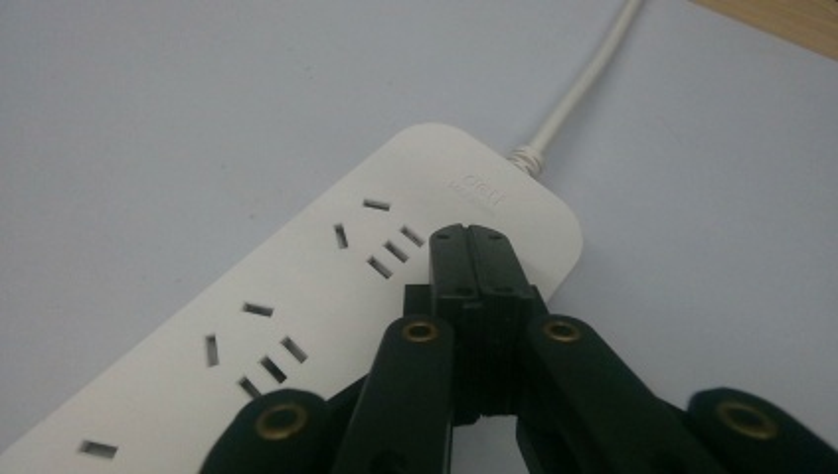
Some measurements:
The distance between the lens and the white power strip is ten centimetres.
